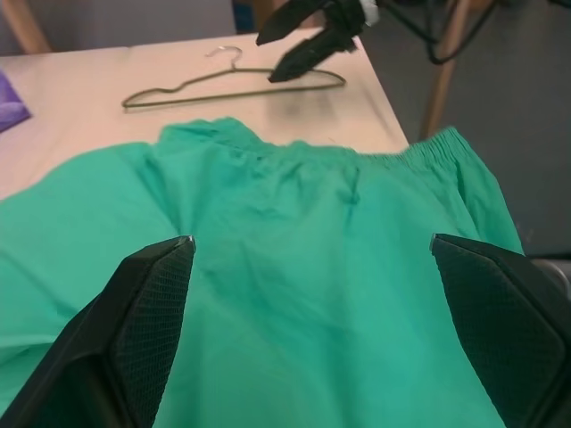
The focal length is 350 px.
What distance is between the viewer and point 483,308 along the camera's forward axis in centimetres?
7.9

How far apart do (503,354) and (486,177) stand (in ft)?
0.778

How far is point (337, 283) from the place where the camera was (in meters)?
0.197

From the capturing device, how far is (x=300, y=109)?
15.20 inches

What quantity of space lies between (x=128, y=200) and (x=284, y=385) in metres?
0.160

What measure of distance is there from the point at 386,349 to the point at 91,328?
152 millimetres

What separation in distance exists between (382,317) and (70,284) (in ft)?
0.558

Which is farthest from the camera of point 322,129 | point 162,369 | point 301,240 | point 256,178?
point 322,129

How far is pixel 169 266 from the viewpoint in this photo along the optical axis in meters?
0.085

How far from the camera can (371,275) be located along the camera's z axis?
7.97 inches

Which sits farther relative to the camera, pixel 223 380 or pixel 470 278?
pixel 223 380

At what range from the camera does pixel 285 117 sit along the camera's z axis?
0.376 meters

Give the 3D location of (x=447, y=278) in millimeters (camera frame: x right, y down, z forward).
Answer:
(45, 17, 96)

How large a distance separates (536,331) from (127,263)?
83mm

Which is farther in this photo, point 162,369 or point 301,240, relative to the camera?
point 301,240

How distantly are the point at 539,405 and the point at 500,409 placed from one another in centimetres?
1.2

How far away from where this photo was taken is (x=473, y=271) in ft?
0.272

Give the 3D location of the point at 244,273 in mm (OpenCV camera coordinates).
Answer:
(-24, 34, 210)

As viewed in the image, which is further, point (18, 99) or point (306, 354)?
point (18, 99)

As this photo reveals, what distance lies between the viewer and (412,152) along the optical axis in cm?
28.5

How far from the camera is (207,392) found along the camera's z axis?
158mm

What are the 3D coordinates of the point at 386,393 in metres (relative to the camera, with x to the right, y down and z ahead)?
(0.048, 0.085, 0.167)

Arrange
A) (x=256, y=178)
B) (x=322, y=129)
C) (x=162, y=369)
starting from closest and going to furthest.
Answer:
(x=162, y=369) → (x=256, y=178) → (x=322, y=129)
